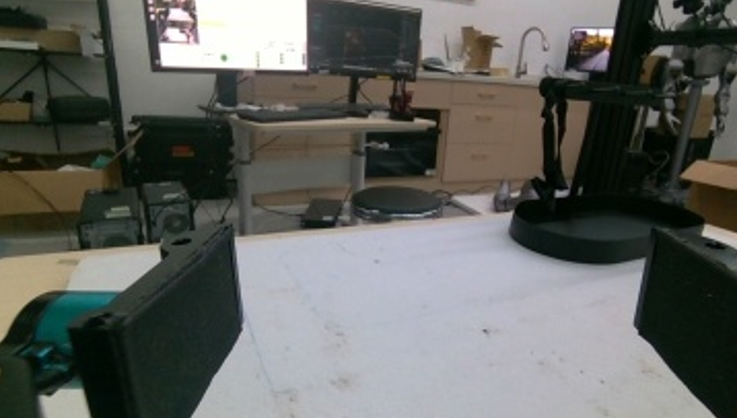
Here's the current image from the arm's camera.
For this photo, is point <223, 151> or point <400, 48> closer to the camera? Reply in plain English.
Point <400, 48>, I think.
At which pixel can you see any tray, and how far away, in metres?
<600, 227>, 0.6 m
